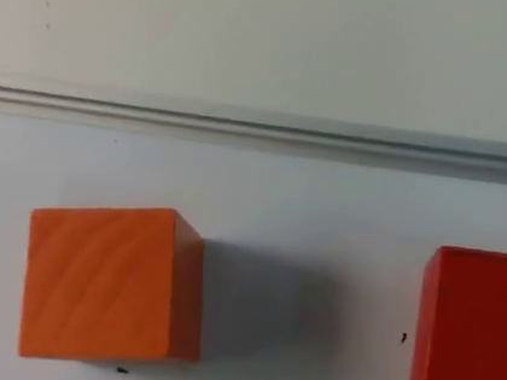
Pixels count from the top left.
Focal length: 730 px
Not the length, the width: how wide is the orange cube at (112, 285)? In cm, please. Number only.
6.5

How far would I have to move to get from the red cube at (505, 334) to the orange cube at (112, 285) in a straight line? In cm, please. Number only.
12.8

